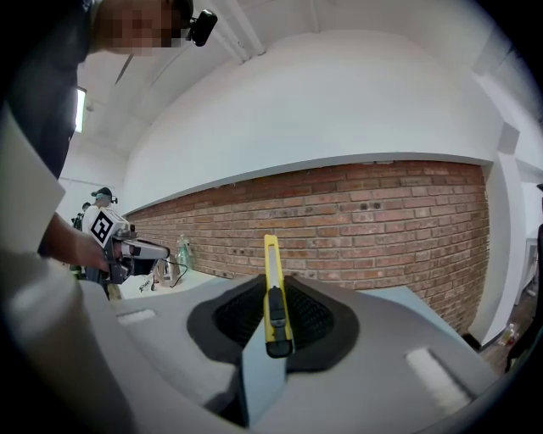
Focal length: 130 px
camera depth of the brick wall at column 356, row 220: 22.6 inches
the utility knife at column 273, row 292 distance to camera: 3.9 inches
depth order the spot at pixel column 351, row 129 vs the spot at pixel column 163, row 230 - farther: the spot at pixel column 163, row 230
range to the spot at pixel column 288, row 246: 27.2 inches
